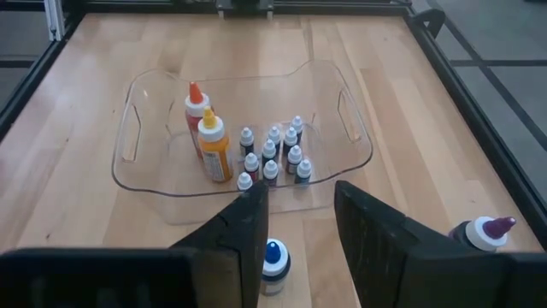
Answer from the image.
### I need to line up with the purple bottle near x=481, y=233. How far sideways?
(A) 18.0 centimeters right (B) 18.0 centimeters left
(A)

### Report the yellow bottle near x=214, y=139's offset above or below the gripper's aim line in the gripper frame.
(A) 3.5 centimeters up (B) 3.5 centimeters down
(B)

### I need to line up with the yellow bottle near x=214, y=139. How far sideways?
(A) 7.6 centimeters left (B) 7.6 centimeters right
(A)

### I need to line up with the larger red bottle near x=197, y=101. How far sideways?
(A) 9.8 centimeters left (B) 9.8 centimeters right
(A)

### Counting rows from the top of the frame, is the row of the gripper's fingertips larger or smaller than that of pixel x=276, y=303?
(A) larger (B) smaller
(B)

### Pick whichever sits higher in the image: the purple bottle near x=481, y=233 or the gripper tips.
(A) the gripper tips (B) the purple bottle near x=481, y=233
(A)

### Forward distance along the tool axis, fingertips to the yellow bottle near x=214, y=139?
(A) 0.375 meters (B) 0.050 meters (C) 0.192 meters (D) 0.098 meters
(C)

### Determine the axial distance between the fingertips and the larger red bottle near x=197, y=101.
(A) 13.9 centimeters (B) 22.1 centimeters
(B)

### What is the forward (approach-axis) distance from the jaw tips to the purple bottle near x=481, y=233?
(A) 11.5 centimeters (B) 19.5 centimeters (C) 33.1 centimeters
(A)

